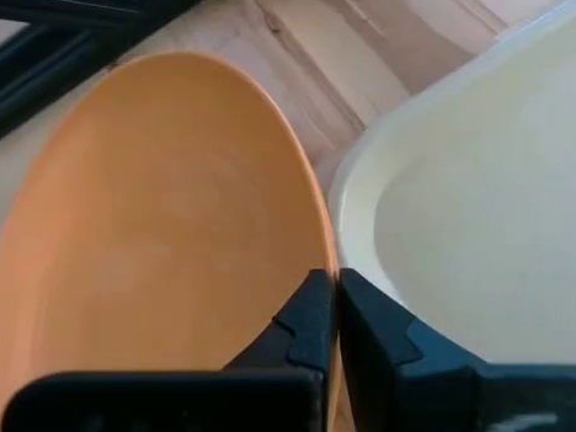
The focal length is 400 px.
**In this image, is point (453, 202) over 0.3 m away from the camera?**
no

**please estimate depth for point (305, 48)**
Estimated at 26.5 cm.

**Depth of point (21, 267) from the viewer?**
Roughly 19.6 cm.

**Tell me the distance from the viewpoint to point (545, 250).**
Close to 17.8 cm.

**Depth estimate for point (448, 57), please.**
Roughly 23.0 cm from the viewpoint.

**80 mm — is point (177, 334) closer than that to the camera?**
no

